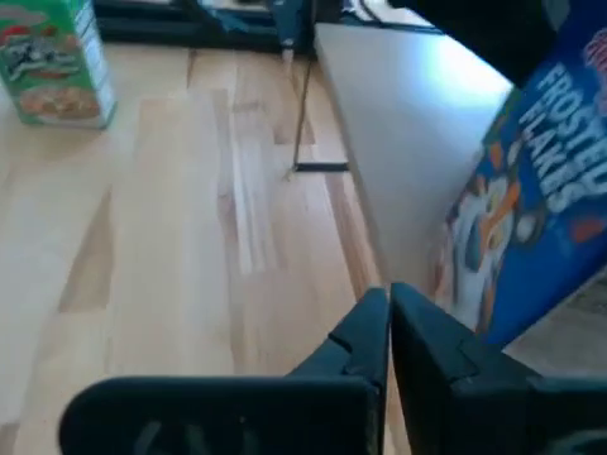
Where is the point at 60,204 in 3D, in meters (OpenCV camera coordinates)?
(-0.199, -0.019, 0.363)

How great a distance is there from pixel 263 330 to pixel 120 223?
5.98 inches

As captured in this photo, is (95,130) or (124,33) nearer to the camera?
(95,130)

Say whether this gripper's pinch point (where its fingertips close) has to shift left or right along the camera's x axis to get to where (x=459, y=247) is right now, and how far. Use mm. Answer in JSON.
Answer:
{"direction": "right", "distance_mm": 39}

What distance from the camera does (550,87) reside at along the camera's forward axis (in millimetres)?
120

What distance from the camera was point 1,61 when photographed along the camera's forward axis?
0.367 meters

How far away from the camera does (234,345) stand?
29.9 centimetres

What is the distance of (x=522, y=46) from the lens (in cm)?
12.9

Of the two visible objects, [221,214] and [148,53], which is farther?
[148,53]

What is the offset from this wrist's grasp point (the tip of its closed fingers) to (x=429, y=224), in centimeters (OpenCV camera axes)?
(3.8, -2.0, 8.6)

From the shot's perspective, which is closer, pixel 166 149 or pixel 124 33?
pixel 166 149

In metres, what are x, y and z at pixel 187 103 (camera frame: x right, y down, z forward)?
(-0.124, -0.136, 0.466)

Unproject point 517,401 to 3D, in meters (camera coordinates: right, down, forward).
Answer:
(0.021, 0.017, 0.037)

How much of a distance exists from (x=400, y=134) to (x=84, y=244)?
10.19 inches

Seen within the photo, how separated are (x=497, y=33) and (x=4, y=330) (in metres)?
0.334

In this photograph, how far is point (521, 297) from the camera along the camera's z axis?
111 mm

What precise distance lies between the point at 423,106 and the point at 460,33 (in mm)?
112

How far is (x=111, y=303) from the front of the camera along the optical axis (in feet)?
1.021

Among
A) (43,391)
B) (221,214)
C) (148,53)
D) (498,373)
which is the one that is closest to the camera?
(498,373)

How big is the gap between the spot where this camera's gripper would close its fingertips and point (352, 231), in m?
0.269

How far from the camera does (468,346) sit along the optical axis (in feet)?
0.216

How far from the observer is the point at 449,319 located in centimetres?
7.8

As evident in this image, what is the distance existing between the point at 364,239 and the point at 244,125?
0.188 meters

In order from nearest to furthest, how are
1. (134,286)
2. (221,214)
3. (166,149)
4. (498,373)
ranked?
(498,373) < (134,286) < (221,214) < (166,149)

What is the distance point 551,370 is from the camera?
116 mm

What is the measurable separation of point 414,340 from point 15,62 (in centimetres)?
42.0

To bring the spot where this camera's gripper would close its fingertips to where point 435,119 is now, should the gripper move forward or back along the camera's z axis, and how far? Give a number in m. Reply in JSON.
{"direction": "forward", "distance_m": 0.139}
